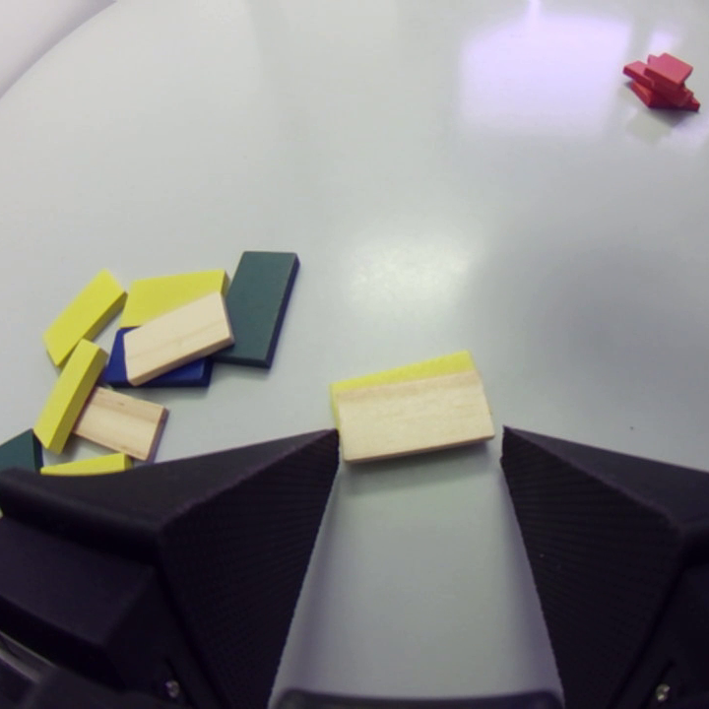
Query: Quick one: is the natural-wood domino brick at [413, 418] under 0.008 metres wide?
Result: Nope.
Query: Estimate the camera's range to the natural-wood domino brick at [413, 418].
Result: 11.9 centimetres.
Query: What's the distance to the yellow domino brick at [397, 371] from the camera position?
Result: 12.4 centimetres.
